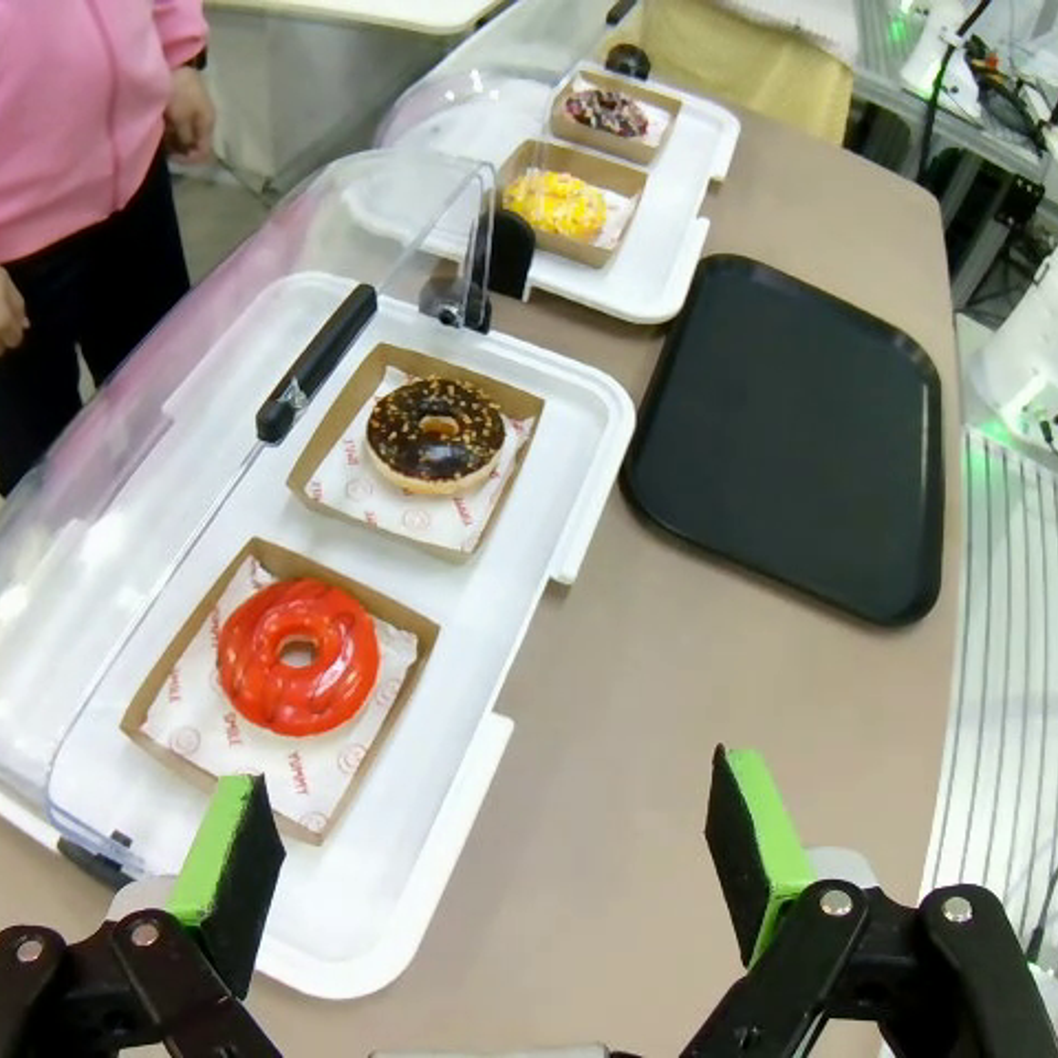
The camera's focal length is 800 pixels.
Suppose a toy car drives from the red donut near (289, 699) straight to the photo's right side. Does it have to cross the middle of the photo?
Yes
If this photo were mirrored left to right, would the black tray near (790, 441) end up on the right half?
No
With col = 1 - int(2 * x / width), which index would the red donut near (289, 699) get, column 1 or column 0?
Column 1
